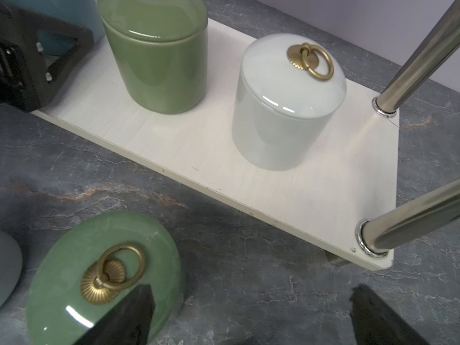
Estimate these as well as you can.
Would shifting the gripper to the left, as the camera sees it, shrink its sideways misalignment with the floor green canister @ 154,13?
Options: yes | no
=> yes
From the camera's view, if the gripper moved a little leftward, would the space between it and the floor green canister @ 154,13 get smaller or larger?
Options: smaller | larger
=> smaller
